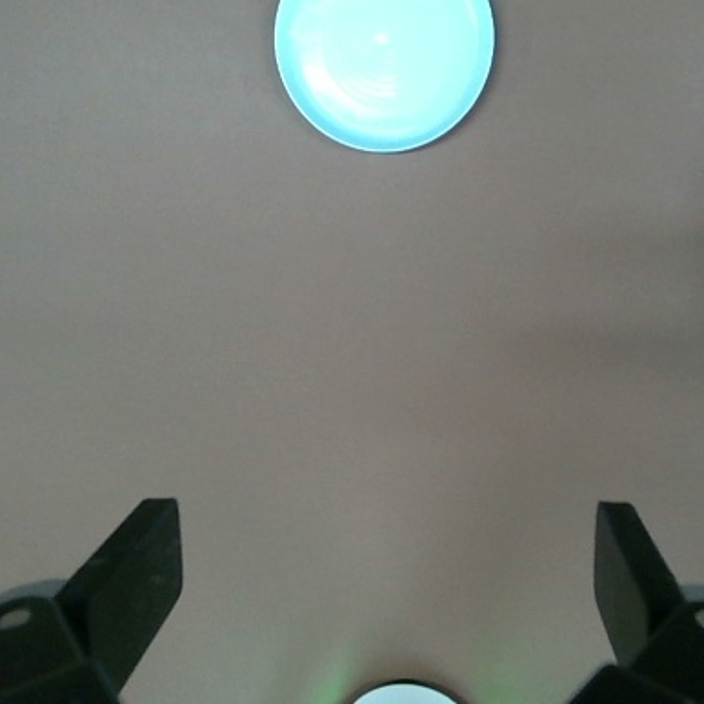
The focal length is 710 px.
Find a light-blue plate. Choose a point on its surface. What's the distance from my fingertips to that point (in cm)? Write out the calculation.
Where the fingertips would meet: pixel (387, 541), depth: about 16.4 cm
Light-blue plate: pixel (382, 13), depth: about 59.6 cm
Forward = object depth - fingertip depth = 59.6 - 16.4 = 43.2 cm
Right of the fingertips: about -3.1 cm
Down from the fingertips: about -28.4 cm
Total distance = sqrt(forward^2 + right^2 + down^2) = sqrt(43.2^2 + (-3.1)^2 + (-28.4)^2) = 51.8 cm
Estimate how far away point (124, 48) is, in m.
0.620
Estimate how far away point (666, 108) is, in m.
0.604
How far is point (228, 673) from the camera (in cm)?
73.3
